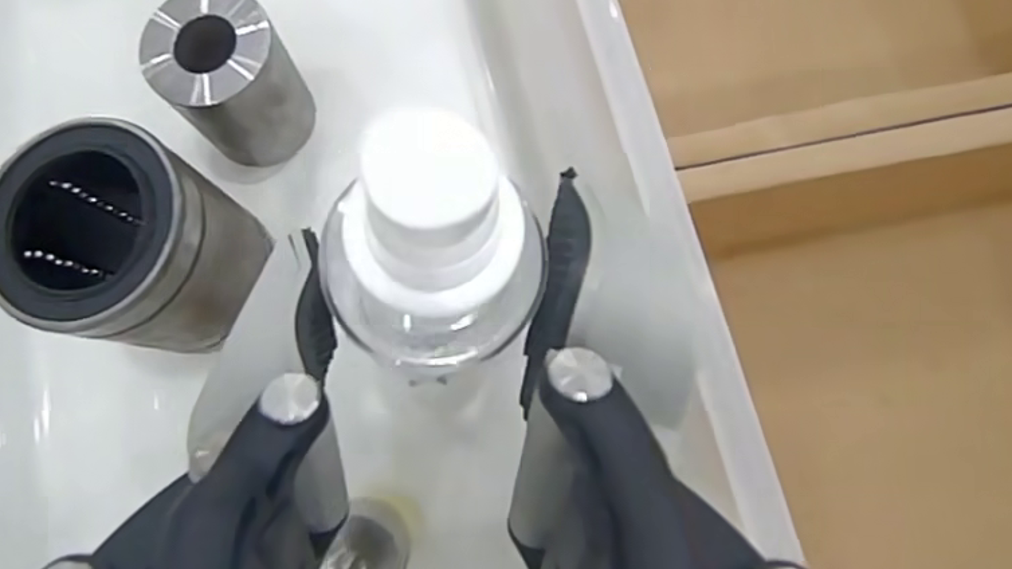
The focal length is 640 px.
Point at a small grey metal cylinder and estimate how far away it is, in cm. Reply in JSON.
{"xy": [212, 51], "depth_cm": 18.1}
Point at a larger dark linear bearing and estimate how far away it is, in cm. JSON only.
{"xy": [105, 232], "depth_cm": 17.8}
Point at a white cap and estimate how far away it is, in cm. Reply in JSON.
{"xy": [439, 223], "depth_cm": 8.6}
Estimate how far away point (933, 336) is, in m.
0.191
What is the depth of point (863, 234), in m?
0.199
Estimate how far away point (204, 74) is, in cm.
18.1
